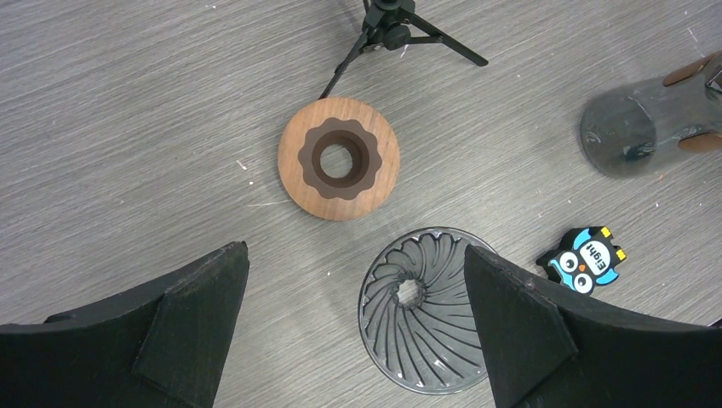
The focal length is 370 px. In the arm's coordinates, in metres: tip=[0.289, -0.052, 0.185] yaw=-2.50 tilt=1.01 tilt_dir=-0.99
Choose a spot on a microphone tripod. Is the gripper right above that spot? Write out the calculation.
Microphone tripod: pixel (389, 37)
Where the gripper would land: (335, 252)
Error right in the picture ≈ 0.035 m
Error up in the picture ≈ 0.161 m
Picture right, in the arm's axes = (cos(yaw), sin(yaw)) = (cos(-2.50), sin(-2.50)) = (-0.801, -0.598)
Picture up, in the arm's axes = (-sin(yaw), cos(yaw)) = (0.598, -0.801)
Move = error right × picture right + error up × picture up = 0.035 × (-0.801, -0.598) + 0.161 × (0.598, -0.801) = (0.068, -0.150) m
Goal = tip + move = (0.289, -0.052) + (0.068, -0.150) = (0.357, -0.202) m
Distance to move = √(0.068² + (-0.150)²) = 0.165 m
Lined up (within 0.02 m)? 0.165 ≥ 0.02, so no
